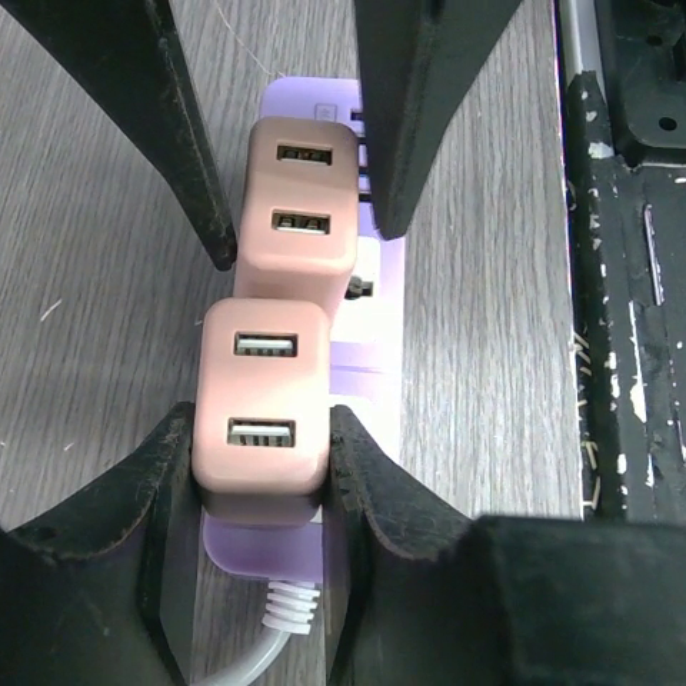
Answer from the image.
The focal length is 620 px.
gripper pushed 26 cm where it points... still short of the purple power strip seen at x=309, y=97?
No.

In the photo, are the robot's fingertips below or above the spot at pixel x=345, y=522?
The robot's fingertips appear above the spot at pixel x=345, y=522 in the photo.

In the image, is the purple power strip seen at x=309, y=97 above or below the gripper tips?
The purple power strip seen at x=309, y=97 appears above the gripper tips in the image.

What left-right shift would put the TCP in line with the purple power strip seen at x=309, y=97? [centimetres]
The left/right gap between the gripper fingers and the purple power strip seen at x=309, y=97 measures 1.6 cm to the right.

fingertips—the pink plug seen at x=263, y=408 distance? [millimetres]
The pink plug seen at x=263, y=408 is located 35 mm from the end effector's fingertips.

